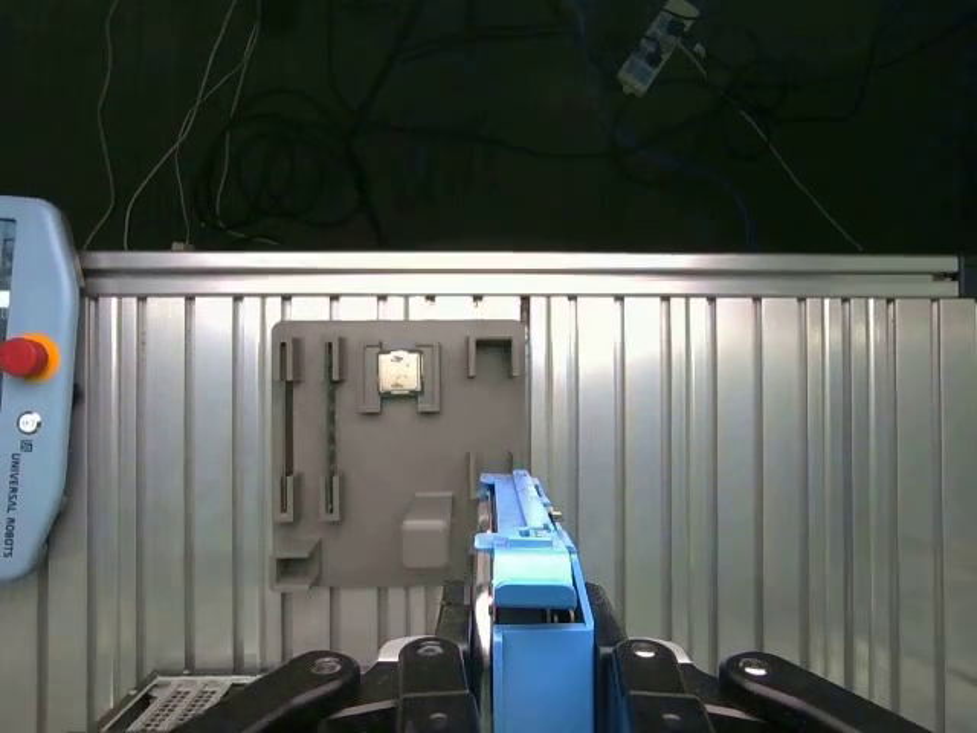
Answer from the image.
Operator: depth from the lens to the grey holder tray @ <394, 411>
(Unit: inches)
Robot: 19.4
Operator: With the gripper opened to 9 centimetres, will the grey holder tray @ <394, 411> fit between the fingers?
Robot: no
